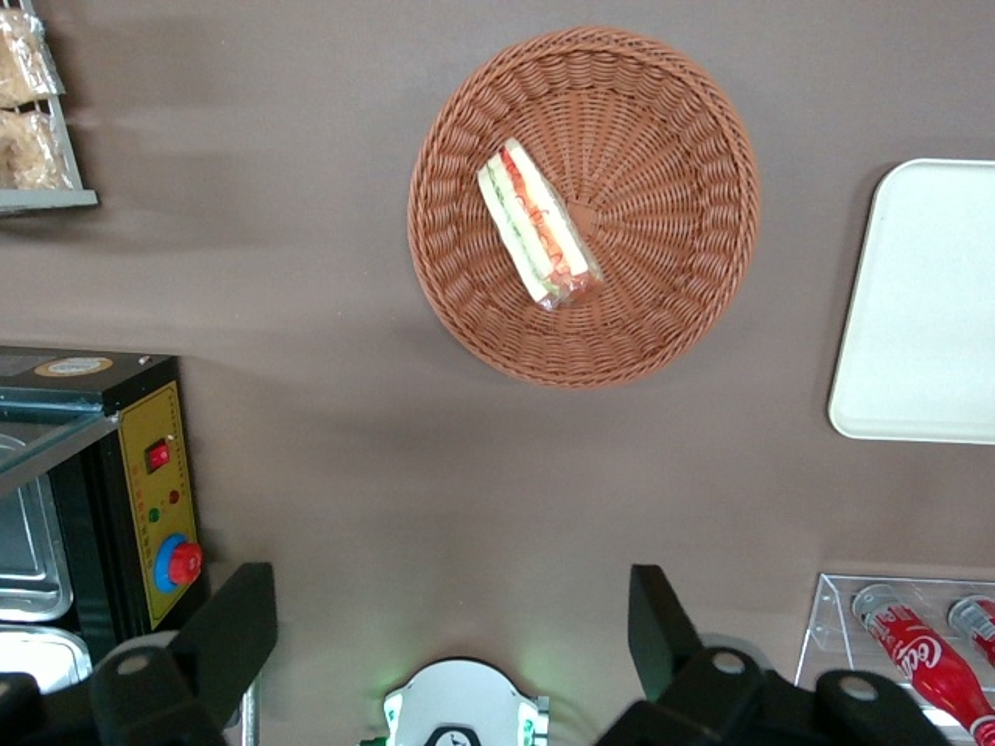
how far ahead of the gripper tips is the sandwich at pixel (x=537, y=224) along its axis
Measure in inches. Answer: ~12.9 in
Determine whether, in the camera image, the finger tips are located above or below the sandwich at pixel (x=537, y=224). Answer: Below
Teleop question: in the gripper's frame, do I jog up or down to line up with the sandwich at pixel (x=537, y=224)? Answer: Up
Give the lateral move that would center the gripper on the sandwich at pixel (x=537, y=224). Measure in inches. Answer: Right: 1.6 in
